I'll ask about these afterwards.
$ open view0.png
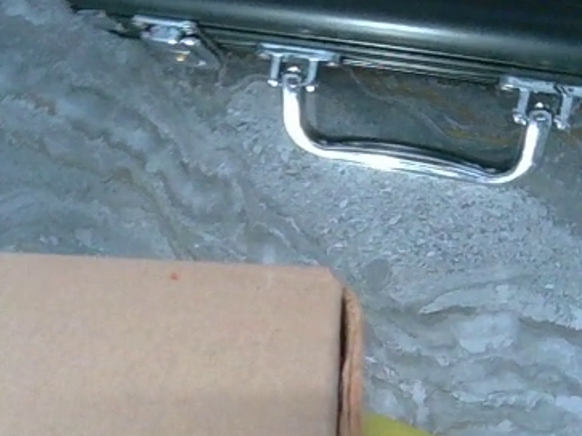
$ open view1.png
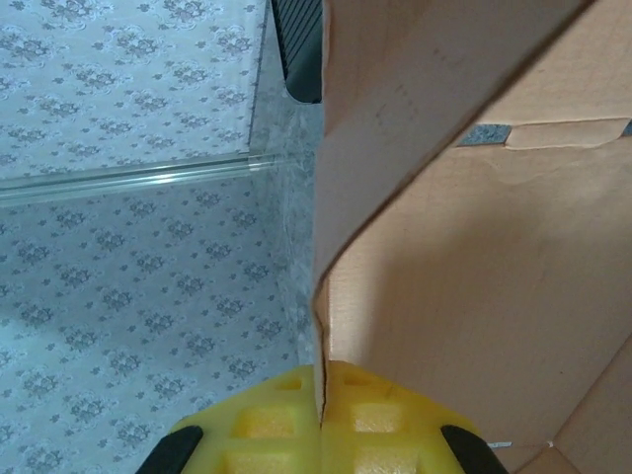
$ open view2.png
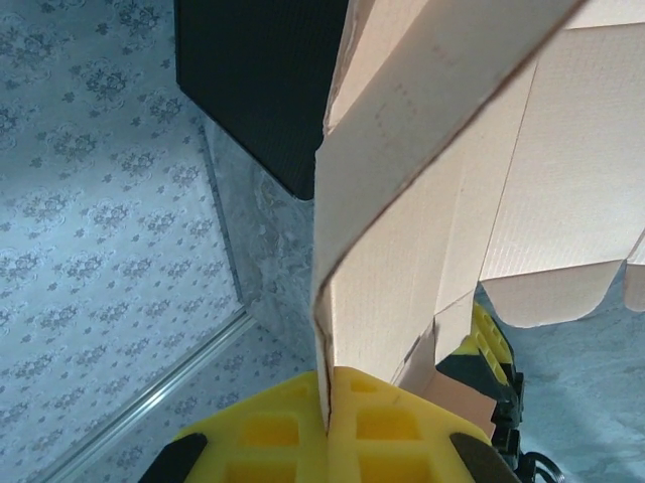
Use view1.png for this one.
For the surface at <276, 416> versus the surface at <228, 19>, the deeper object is the surface at <228, 19>.
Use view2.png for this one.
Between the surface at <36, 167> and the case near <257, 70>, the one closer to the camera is the case near <257, 70>.
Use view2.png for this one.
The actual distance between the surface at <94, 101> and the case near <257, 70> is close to 266 millimetres.
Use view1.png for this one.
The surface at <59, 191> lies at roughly 733 millimetres from the camera.
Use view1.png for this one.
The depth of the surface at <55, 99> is 559 millimetres.
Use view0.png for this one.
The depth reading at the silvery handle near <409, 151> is 251 millimetres.
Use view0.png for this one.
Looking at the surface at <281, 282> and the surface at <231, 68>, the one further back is the surface at <231, 68>.
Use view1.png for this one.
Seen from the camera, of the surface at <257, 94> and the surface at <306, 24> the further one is the surface at <257, 94>.
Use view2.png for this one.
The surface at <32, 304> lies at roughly 540 millimetres from the camera.
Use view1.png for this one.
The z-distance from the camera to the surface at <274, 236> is 686 millimetres.
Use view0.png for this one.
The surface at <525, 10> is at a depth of 192 millimetres.
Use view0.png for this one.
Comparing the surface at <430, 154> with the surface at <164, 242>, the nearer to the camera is the surface at <430, 154>.
